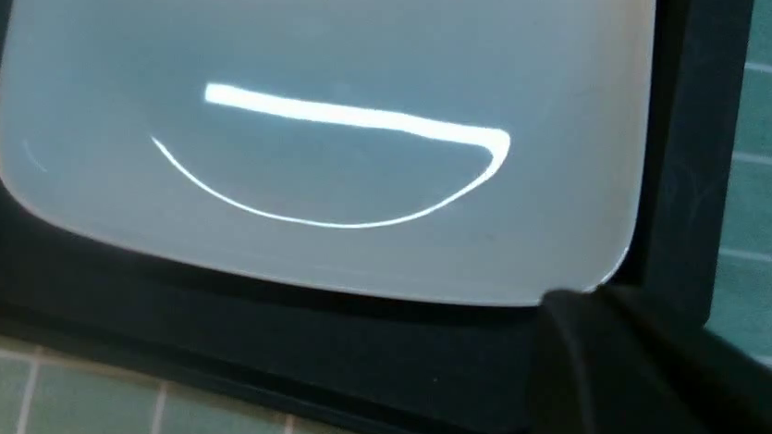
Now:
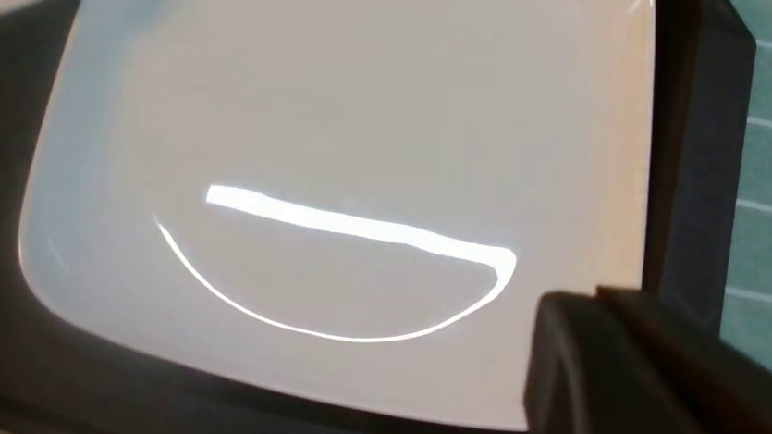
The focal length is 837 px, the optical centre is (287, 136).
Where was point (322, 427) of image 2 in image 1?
[317, 315]
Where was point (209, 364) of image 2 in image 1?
[199, 259]
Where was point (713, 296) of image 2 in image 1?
[719, 163]
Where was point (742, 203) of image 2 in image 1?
[751, 66]
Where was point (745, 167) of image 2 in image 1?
[754, 30]
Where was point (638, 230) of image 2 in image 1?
[640, 101]
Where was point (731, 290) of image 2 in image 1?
[739, 155]
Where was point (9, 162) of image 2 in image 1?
out of view
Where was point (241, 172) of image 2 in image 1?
[223, 63]
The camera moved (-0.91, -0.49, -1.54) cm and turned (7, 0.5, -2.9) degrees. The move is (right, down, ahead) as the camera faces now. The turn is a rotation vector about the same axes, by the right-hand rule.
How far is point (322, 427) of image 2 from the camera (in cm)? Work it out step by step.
Same point in image 1: (317, 315)
Lens distortion: small
Corrected for the turn = (317, 315) rotated by (-7, -0.5, 2.9) degrees = (299, 426)
Shift in x = 299 - 322 = -23 px
Pixels from centre = 299 - 287 = 12 px
Depth = (focal length * move right - pixels from centre * move ahead) / shift = (837 * (-0.91) - 12 * (-1.54)) / (-23) = (-761.67 - (-18.48)) / (-23) = -743.19 / (-23) = 32.3 cm
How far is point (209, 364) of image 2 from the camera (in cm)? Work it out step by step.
Same point in image 1: (199, 259)
Lens distortion: small
Corrected for the turn = (199, 259) rotated by (-7, -0.5, 2.9) degrees = (180, 361)
Shift in x = 180 - 209 = -29 px
Pixels from centre = 180 - 287 = -107 px
Depth = (focal length * move right - pixels from centre * move ahead) / shift = (837 * (-0.91) - (-107) * (-1.54)) / (-29) = (-761.67 - 164.78) / (-29) = -926.45 / (-29) = 31.9 cm
